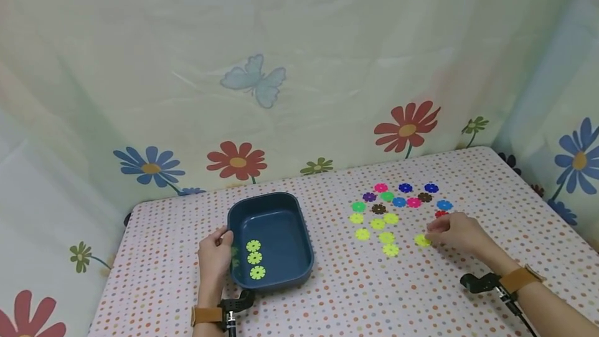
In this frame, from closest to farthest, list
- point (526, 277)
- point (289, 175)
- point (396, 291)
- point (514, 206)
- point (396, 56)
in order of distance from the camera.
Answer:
1. point (526, 277)
2. point (396, 291)
3. point (396, 56)
4. point (514, 206)
5. point (289, 175)

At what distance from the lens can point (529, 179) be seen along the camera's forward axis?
771 mm

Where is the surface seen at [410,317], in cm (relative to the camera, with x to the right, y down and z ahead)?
(19.7, 29.3, 50.5)

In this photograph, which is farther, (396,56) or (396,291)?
(396,56)

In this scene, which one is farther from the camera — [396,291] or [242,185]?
[242,185]

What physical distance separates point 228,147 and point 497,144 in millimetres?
737

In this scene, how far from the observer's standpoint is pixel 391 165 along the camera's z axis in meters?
0.81

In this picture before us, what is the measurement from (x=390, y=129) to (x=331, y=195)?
23.1cm

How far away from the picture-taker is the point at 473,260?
0.57 metres

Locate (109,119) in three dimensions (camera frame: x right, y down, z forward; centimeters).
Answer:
(-39.2, -11.0, 61.9)

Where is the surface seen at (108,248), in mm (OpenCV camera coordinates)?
(-461, 212, 693)

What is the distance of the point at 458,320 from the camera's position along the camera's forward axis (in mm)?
492

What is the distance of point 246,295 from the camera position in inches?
20.59

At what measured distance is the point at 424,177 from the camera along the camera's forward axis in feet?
2.50

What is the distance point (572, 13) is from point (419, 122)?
324mm

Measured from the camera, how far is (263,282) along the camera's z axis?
586mm

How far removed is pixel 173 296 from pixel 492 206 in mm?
735

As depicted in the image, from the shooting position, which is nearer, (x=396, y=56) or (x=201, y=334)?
(x=201, y=334)

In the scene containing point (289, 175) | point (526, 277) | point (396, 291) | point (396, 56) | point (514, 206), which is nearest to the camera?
point (526, 277)

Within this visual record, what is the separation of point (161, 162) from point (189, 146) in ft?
0.29

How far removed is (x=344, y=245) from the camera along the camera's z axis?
2.092ft

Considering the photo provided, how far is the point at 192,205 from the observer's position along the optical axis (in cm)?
80.8

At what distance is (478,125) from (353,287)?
22.34 inches
